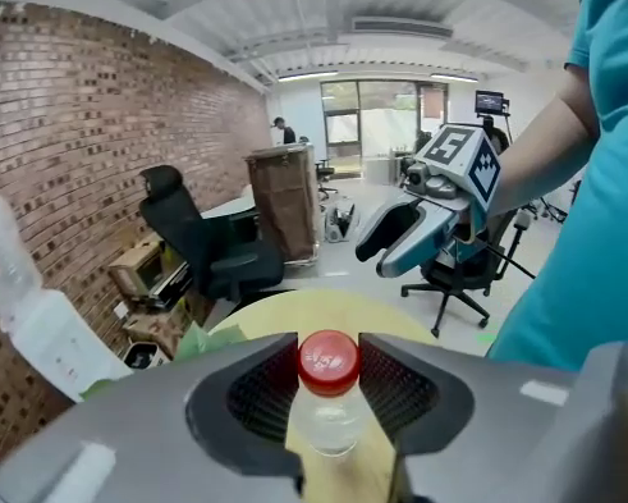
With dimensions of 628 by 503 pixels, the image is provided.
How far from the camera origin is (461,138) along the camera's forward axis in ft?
0.51

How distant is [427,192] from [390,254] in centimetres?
9.3

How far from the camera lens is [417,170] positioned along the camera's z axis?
191 millimetres

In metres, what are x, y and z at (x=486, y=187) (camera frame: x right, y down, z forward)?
(0.189, -0.070, 0.159)

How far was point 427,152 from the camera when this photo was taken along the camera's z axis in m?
0.19

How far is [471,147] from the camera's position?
14.5 cm

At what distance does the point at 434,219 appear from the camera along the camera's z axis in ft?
0.56

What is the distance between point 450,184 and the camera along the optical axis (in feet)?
0.57

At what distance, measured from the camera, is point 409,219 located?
0.21 metres

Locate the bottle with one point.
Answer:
[330, 401]

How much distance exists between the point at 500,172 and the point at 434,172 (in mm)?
87

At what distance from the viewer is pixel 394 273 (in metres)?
0.17

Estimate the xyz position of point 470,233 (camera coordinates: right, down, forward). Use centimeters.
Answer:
(17.9, -2.0, 18.2)
